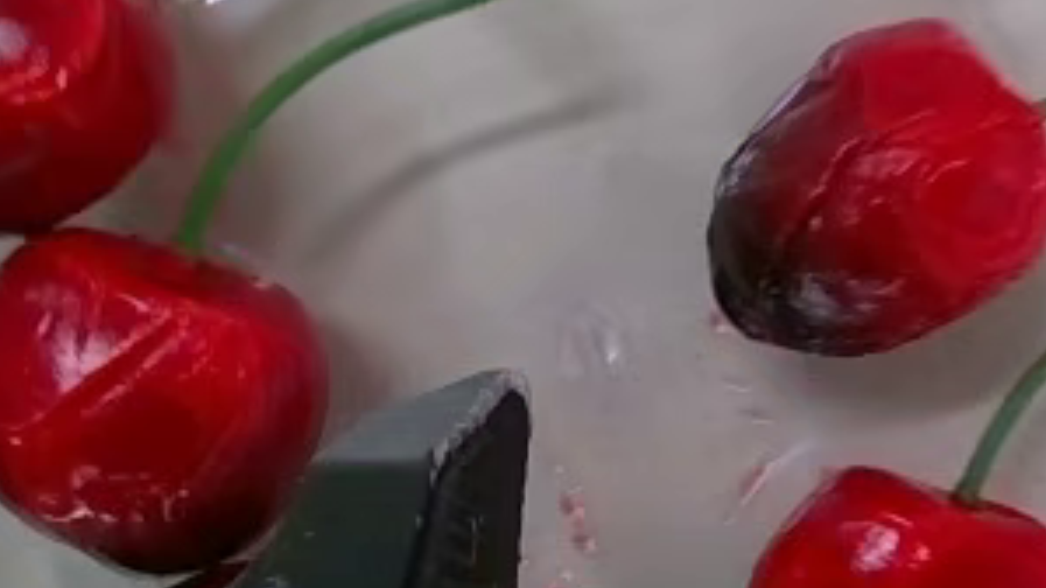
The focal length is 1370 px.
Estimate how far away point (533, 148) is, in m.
0.13
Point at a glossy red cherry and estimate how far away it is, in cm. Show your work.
Position in the image: (893, 190)
Edges: (752, 333), (1002, 83)
Apparent span = sqrt((1002 - 752)^2 + (333 - 83)^2) = 354 px
Physical span: about 3.1 cm
Depth = focal length * physical span / apparent span = 1370 * 3.1 / 354 = 12.0 cm
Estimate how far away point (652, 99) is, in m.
0.13
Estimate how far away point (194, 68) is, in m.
0.13
